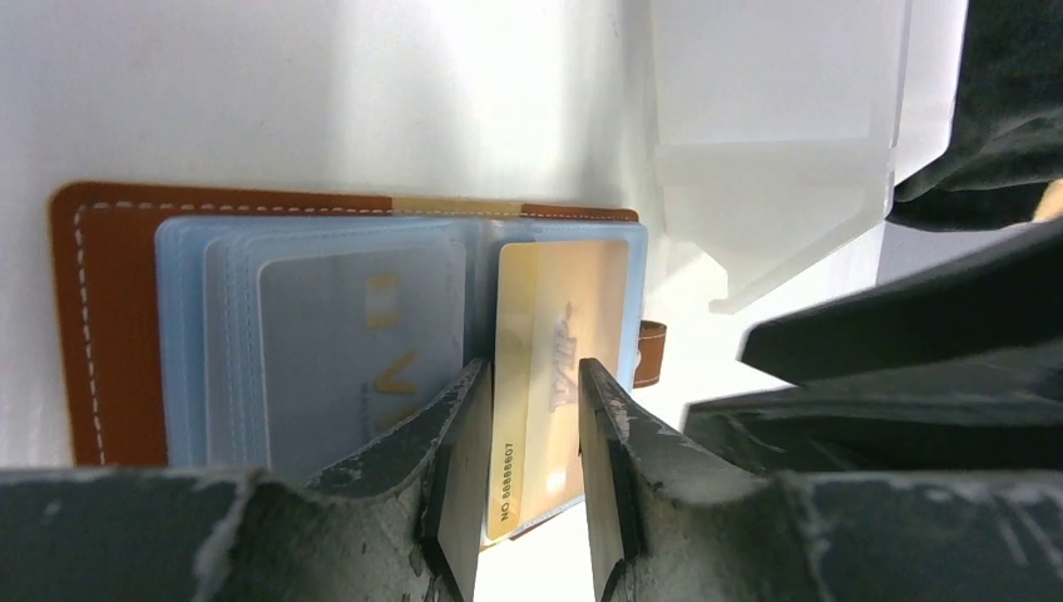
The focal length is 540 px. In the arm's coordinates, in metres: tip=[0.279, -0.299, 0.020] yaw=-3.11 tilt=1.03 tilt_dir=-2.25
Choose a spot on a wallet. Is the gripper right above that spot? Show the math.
Wallet: at (278, 314)
Going straight down, the gripper lands at: (533, 370)
Error right in the picture ≈ -0.067 m
Error up in the picture ≈ 0.026 m
Picture right, in the arm's axes = (cos(yaw), sin(yaw)) = (cos(-3.11), sin(-3.11)) = (-1.000, -0.032)
Picture up, in the arm's axes = (-sin(yaw), cos(yaw)) = (0.032, -1.000)
Move = error right × picture right + error up × picture up = -0.067 × (-1.000, -0.032) + 0.026 × (0.032, -1.000) = (0.068, -0.024) m
Target = tip + move = (0.279, -0.299) + (0.068, -0.024) = (0.347, -0.323) m
Distance to move = √(0.068² + (-0.024)²) = 0.072 m
Lined up (within 0.02 m)? 0.072 ≥ 0.02, so no
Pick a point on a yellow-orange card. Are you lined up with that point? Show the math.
Yellow-orange card: at (563, 279)
Going straight down, the gripper lands at: (533, 370)
Error right in the picture ≈ 0.011 m
Error up in the picture ≈ 0.025 m
Picture right, in the arm's axes = (cos(yaw), sin(yaw)) = (cos(-3.11), sin(-3.11)) = (-1.000, -0.032)
Picture up, in the arm's axes = (-sin(yaw), cos(yaw)) = (0.032, -1.000)
Move = error right × picture right + error up × picture up = 0.011 × (-1.000, -0.032) + 0.025 × (0.032, -1.000) = (-0.010, -0.025) m
Target = tip + move = (0.279, -0.299) + (-0.010, -0.025) = (0.269, -0.324) m
Distance to move = √((-0.010)² + (-0.025)²) = 0.027 m
Lined up (within 0.02 m)? 0.027 ≥ 0.02, so no
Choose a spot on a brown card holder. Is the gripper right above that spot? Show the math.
Brown card holder: at (108, 216)
Going straight down, the gripper lands at: (533, 370)
Error right in the picture ≈ -0.087 m
Error up in the picture ≈ 0.044 m
Picture right, in the arm's axes = (cos(yaw), sin(yaw)) = (cos(-3.11), sin(-3.11)) = (-1.000, -0.032)
Picture up, in the arm's axes = (-sin(yaw), cos(yaw)) = (0.032, -1.000)
Move = error right × picture right + error up × picture up = -0.087 × (-1.000, -0.032) + 0.044 × (0.032, -1.000) = (0.088, -0.041) m
Target = tip + move = (0.279, -0.299) + (0.088, -0.041) = (0.367, -0.340) m
Distance to move = √(0.088² + (-0.041)²) = 0.097 m
Lined up (within 0.02 m)? 0.097 ≥ 0.02, so no
